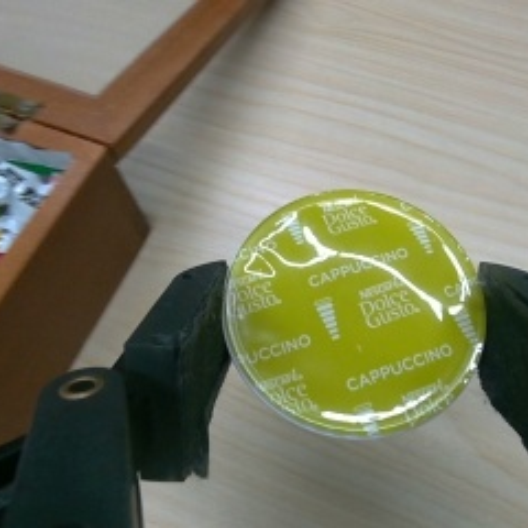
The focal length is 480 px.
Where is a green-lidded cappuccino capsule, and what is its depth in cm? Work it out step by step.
Location: (353, 311)
Opposite edges: (225, 313), (482, 313)
Span in pixels = 482 - 225 = 257 px
Actual span ≈ 4.5 cm
Depth = focal length × actual span / span in pixels = 480 × 4.5 / 257 = 8.4 cm
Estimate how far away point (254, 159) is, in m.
0.21
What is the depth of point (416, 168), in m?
0.21
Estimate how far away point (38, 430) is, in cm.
5.6
